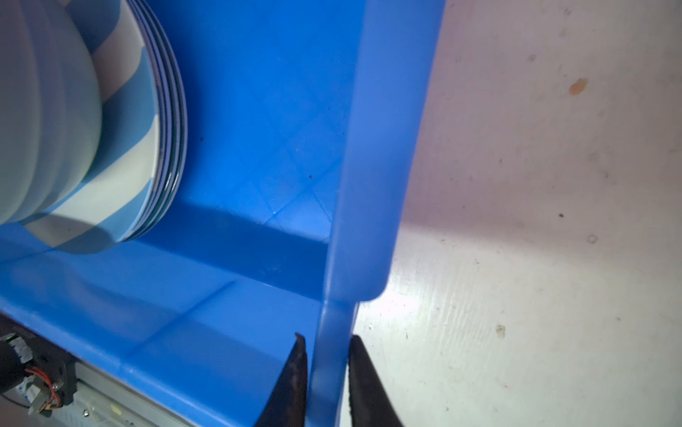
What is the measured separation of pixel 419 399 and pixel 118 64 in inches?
11.67

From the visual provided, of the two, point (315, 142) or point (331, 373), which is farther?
point (315, 142)

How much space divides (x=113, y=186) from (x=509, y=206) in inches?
10.20

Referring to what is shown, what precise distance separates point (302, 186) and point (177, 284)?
111 mm

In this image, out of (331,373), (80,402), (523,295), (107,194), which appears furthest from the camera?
(80,402)

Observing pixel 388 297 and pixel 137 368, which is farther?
pixel 388 297

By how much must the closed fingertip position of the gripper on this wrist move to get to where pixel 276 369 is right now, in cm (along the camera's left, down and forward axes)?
(2.5, 2.6, 3.0)

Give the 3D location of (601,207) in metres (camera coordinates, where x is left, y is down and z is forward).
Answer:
(-0.148, -0.002, 0.128)

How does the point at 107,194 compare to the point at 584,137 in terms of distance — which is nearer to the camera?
the point at 584,137

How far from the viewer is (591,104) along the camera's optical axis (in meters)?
0.124

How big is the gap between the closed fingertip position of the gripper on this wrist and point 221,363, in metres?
0.066

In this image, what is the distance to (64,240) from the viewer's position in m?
0.184

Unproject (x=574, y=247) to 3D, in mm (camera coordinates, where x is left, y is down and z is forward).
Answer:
(-140, 19, 135)

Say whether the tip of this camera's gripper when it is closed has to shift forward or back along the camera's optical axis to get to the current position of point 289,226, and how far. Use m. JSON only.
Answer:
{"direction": "forward", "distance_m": 0.078}

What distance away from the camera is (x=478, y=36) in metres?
0.133

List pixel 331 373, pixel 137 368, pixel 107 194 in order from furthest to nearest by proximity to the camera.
1. pixel 107 194
2. pixel 137 368
3. pixel 331 373

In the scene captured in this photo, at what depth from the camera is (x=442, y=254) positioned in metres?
0.156

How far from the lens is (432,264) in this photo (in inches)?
6.26

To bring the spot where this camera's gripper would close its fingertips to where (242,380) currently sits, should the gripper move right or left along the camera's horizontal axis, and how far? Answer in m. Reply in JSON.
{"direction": "left", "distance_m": 0.040}

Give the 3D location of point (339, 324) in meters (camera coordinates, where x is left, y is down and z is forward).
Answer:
(-0.004, 0.034, 0.077)

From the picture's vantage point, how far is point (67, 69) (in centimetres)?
13.2

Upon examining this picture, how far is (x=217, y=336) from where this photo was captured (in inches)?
5.44

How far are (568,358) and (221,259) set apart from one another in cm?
24.0

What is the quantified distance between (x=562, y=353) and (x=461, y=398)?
0.223 ft

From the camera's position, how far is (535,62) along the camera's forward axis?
12.8cm

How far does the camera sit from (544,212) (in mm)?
136

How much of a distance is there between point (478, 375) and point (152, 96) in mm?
271
